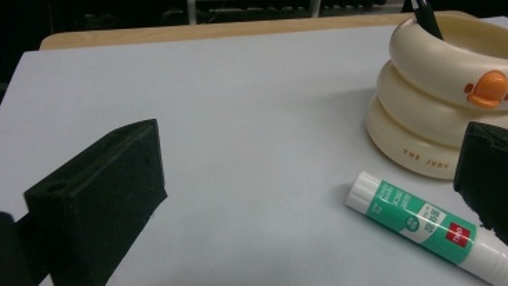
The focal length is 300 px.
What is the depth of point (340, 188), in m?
0.213
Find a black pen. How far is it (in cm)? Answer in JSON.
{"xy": [421, 6], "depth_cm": 20.0}
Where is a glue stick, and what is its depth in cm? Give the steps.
Location: (457, 241)
Edges: (428, 248), (448, 212)
Apparent span = sqrt((448 - 428)**2 + (248 - 212)**2) = 41 px
Actual span ~ 2.4 cm
Depth = focal length * actual span / apparent span = 300 * 2.4 / 41 = 17.6 cm
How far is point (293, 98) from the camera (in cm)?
29.5
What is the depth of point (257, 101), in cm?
28.7
